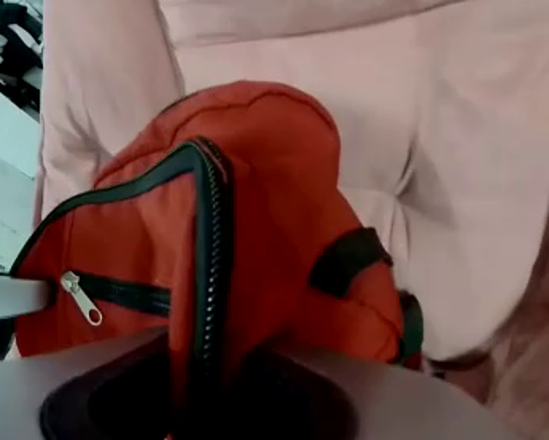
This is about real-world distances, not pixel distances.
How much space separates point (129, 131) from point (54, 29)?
15.9 cm

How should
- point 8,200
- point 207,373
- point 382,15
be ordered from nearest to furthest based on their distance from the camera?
point 207,373, point 382,15, point 8,200

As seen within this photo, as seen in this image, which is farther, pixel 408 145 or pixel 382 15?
pixel 408 145

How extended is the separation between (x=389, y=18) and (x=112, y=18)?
0.261 metres

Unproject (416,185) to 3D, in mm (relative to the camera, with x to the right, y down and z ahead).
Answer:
(117, -26, 194)

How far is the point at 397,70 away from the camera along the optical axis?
158mm

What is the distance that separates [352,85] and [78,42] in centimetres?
27.7

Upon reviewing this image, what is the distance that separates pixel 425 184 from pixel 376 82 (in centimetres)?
8.5

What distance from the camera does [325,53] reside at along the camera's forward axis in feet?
0.580

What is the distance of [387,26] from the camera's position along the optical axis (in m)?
0.145

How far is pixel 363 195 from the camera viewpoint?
0.231 m

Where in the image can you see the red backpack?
(212, 273)

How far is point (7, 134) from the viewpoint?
4.067ft

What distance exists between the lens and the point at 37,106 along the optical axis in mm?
1581

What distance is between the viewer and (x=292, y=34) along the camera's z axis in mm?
177

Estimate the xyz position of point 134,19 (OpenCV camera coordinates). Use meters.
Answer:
(-0.134, -0.217, 0.179)

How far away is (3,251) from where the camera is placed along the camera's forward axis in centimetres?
130.0

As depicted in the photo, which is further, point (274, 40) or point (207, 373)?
point (274, 40)

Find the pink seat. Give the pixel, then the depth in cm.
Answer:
(403,50), 14.8 cm
